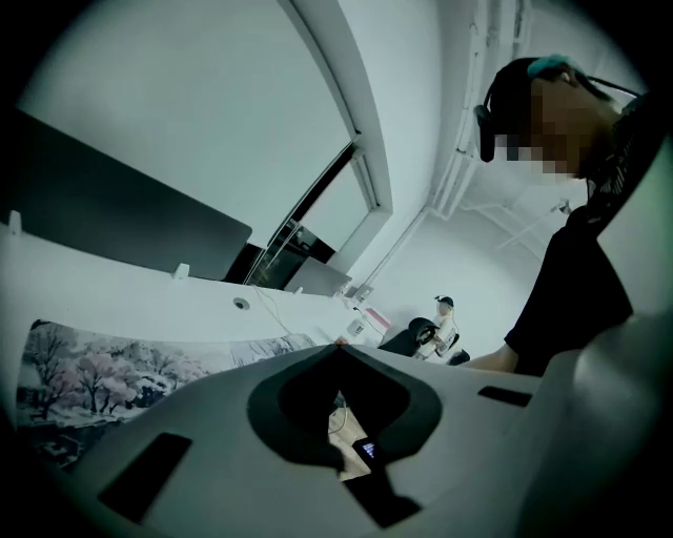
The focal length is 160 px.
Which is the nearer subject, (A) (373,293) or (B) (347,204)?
(B) (347,204)

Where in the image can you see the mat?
(94,368)

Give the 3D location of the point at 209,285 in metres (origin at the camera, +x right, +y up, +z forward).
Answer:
(-0.446, -0.059, 0.472)

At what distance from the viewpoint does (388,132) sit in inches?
27.55

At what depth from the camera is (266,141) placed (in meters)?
0.485

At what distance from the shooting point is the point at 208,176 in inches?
16.42

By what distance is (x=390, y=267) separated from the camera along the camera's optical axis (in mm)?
2748

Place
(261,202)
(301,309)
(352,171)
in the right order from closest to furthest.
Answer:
(261,202) < (301,309) < (352,171)

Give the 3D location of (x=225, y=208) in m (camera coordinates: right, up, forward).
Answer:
(-0.442, 0.240, 0.538)

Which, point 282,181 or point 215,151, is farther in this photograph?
point 282,181

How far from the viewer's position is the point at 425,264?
2535mm

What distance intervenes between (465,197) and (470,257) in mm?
1088

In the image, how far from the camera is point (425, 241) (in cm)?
259.4

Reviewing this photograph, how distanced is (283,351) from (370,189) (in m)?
1.313

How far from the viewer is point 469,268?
2.241m

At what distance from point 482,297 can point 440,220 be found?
1.553m

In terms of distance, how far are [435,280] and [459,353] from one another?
1.308 meters

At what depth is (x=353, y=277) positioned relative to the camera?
1836 millimetres
